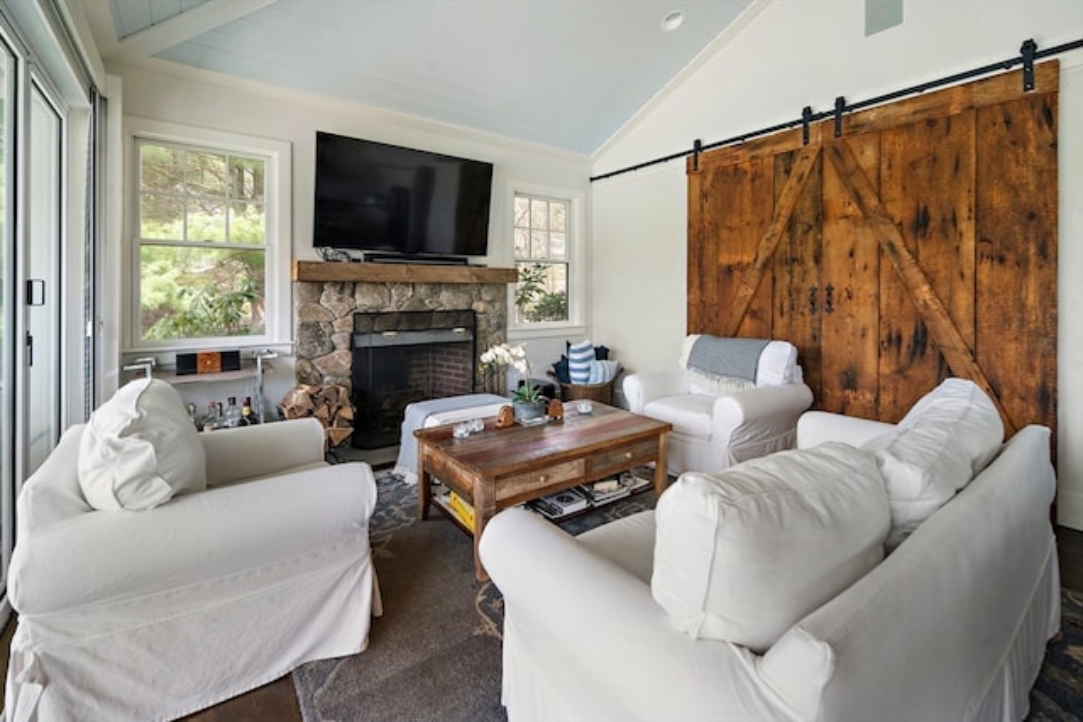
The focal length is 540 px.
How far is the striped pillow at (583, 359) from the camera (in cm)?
486.3
